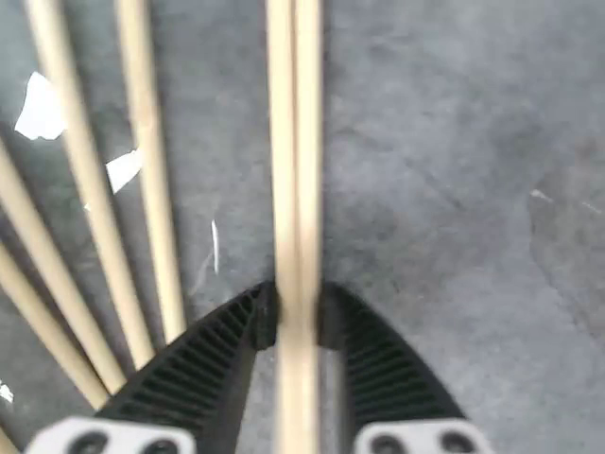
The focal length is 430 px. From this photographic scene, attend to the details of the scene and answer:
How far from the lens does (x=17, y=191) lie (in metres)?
0.106

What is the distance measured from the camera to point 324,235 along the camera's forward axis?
0.111m

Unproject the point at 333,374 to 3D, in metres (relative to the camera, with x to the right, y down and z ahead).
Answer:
(0.006, 0.042, 0.123)

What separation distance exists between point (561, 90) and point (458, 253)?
4.5cm

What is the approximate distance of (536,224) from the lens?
110 mm

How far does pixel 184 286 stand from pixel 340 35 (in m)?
0.075

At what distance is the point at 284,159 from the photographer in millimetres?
103

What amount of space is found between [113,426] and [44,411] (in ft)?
0.260

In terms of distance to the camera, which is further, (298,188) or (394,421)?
(298,188)

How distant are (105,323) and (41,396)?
35 mm

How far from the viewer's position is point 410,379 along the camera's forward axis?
3.54 inches

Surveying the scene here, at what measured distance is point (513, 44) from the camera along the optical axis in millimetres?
95

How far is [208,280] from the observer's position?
11.6 cm

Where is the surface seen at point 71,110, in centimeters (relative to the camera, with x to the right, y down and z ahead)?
(-5.5, -2.7, 9.8)

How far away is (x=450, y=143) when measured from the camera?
10.3 centimetres

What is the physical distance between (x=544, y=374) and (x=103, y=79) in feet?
0.465

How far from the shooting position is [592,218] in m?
0.109

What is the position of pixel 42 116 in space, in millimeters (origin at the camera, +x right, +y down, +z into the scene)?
(-63, -26, 101)

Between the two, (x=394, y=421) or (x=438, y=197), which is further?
(x=438, y=197)

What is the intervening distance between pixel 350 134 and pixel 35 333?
10.4cm
